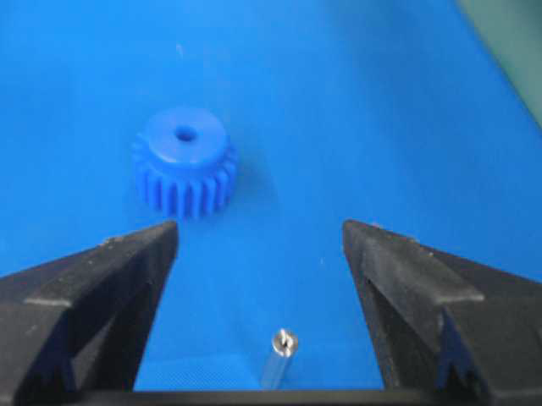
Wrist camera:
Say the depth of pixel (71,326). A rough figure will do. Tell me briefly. It's roughly 9 cm from the lens.
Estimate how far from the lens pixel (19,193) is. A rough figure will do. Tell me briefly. 34 cm from the camera.
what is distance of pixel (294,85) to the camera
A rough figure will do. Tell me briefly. Estimated at 44 cm.
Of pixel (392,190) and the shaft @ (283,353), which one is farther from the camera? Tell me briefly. Pixel (392,190), by depth.
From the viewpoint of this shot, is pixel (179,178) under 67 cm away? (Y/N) Y
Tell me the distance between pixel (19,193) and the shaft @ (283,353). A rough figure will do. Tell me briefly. Just about 20 cm.
